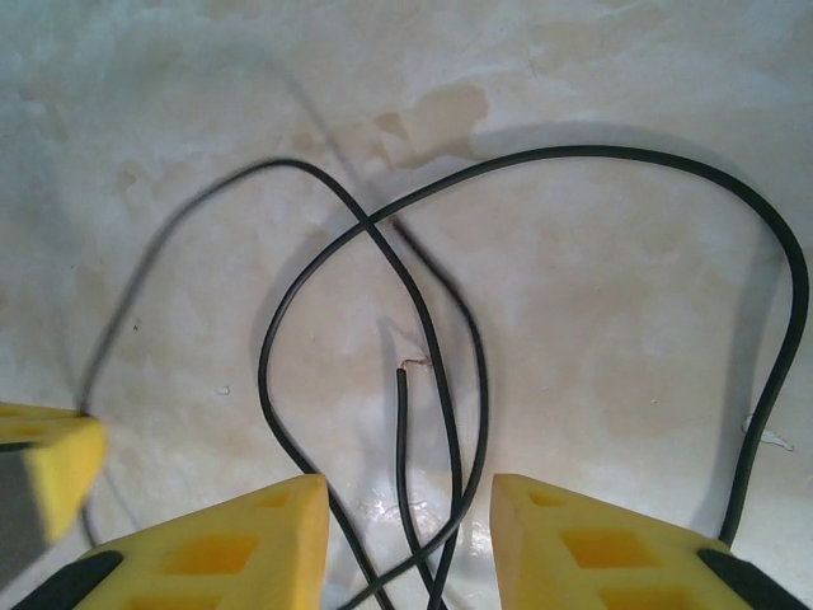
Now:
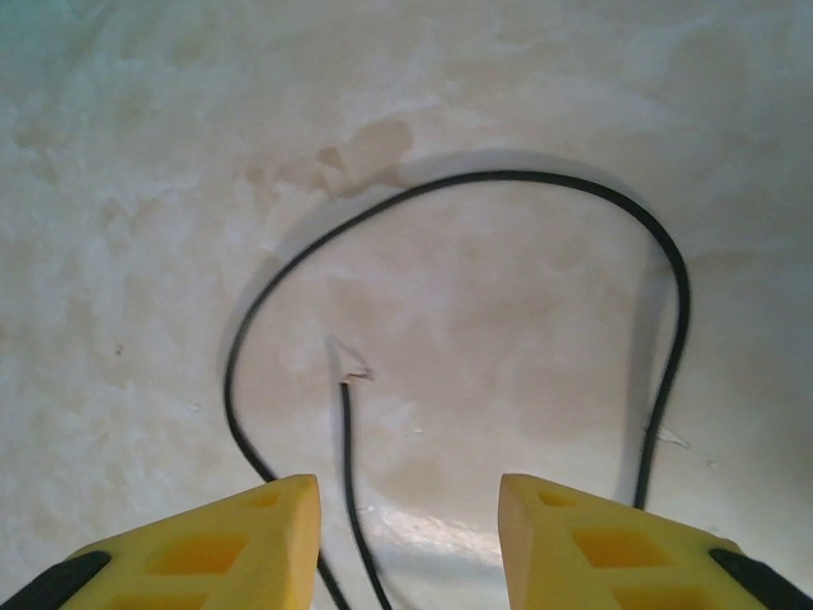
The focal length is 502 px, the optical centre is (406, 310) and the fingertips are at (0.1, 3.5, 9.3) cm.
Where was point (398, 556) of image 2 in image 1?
[455, 555]
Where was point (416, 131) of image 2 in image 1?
[491, 99]
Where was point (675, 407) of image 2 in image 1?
[780, 407]
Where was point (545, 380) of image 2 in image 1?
[632, 373]
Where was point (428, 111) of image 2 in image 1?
[507, 77]
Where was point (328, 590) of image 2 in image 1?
[372, 590]
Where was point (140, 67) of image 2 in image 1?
[168, 17]
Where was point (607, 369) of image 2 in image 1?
[704, 363]
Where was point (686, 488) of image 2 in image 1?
[788, 493]
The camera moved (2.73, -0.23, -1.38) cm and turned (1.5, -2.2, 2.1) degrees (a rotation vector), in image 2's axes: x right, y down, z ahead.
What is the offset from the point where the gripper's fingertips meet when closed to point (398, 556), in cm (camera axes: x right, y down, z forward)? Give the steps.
Match in image 1: (455, 555)
Lens distortion: small
With the camera's turn undone = (455, 555) rotated by (-1.5, 2.2, -2.1) degrees = (485, 570)
Parallax in x = 485 - 398 = 87 px
Pixels from centre = 485 - 406 = 79 px
Depth = (focal length * move right - pixels from centre * move ahead) / parallax = (502 * 2.73 - 79 * (-1.38)) / 87 = (1370.46 - (-109.02)) / 87 = 1479.48 / 87 = 17.0 cm
Right of the camera = (x - centre x) * depth / focal length = (398 - 406) * 17.0 / 502 = -0.3 cm
Down from the camera = (y - centre y) * depth / focal length = (556 - 310) * 17.0 / 502 = 8.3 cm
From the fingertips = (right, down, depth) - fingertips = (-0.3, 8.3, 17.0) - (0.1, 3.5, 9.3) = (-0.4, 4.8, 7.7) cm
Between the fingers? no
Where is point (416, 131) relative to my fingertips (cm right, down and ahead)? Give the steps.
Match in image 1: (491, 99)
Lens distortion: small
With the camera's turn undone = (491, 99) rotated by (-1.5, 2.2, -2.1) degrees = (502, 110)
Parallax in x = 502 - 416 = 86 px
Pixels from centre = 502 - 406 = 96 px
Depth = (focal length * move right - pixels from centre * move ahead) / parallax = (502 * 2.73 - 96 * (-1.38)) / 86 = (1370.46 - (-132.48)) / 86 = 1502.94 / 86 = 17.5 cm
Right of the camera = (x - centre x) * depth / focal length = (416 - 406) * 17.5 / 502 = 0.3 cm
Down from the camera = (y - centre y) * depth / focal length = (131 - 310) * 17.5 / 502 = -6.2 cm
From the fingertips = (right, down, depth) - fingertips = (0.3, -6.2, 17.5) - (0.1, 3.5, 9.3) = (0.2, -9.7, 8.2) cm
Between the fingers? no
